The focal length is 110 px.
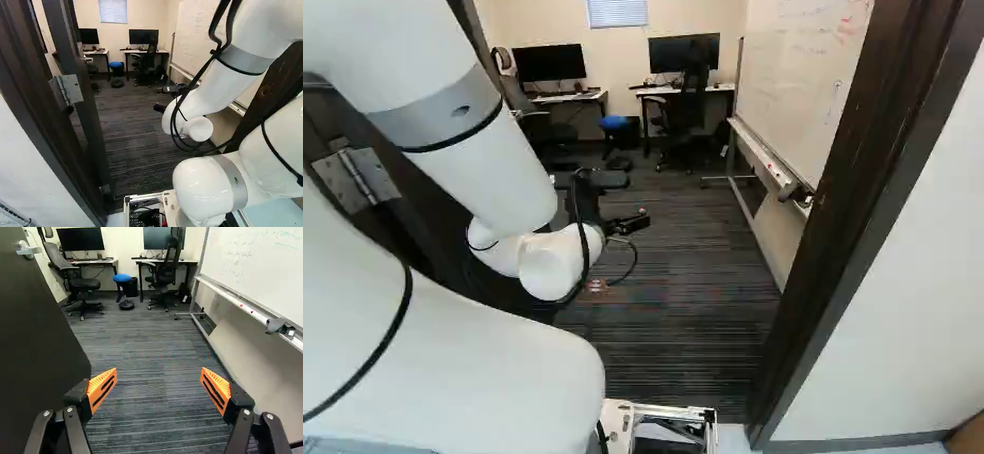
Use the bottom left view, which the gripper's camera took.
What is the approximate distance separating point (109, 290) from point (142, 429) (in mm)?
3201

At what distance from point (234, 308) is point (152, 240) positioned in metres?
2.203

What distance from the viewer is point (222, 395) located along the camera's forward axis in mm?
123

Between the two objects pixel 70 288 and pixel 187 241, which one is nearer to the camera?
pixel 70 288

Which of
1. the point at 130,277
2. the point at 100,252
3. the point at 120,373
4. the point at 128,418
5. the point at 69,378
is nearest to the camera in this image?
the point at 69,378

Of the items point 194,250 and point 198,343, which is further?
point 194,250

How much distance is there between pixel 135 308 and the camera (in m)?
2.364

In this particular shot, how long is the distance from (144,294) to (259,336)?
8.982ft

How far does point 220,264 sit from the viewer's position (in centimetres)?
111.6

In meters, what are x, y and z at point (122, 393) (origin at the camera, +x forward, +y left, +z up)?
(1.014, 0.301, -0.437)

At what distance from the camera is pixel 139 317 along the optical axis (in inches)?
81.66

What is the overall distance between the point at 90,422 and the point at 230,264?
68.66 inches

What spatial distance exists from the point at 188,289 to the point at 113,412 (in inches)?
105.84

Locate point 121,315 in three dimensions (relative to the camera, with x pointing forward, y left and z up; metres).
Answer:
(2.121, 0.636, 0.561)

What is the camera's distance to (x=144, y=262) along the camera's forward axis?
5.998 feet

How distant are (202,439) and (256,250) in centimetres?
134.8

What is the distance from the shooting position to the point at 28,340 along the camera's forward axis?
47.4cm

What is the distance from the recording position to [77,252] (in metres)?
2.375

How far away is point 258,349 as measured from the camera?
879 mm

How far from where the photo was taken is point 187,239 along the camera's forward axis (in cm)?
237.4

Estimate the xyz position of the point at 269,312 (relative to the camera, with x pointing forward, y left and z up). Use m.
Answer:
(0.659, -0.681, 0.201)

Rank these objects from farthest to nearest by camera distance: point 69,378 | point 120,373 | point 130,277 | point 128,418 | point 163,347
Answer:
point 130,277, point 163,347, point 120,373, point 128,418, point 69,378
